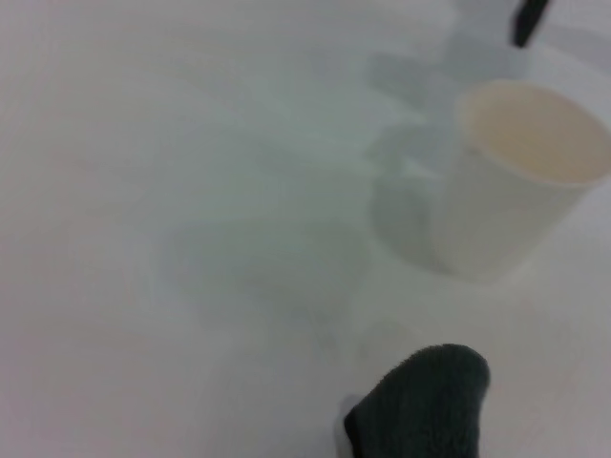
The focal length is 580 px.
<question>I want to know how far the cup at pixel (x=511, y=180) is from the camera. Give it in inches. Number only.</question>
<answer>8.9</answer>
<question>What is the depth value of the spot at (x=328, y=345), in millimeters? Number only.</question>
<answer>256</answer>
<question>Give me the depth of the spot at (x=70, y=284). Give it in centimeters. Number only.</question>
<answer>25.6</answer>
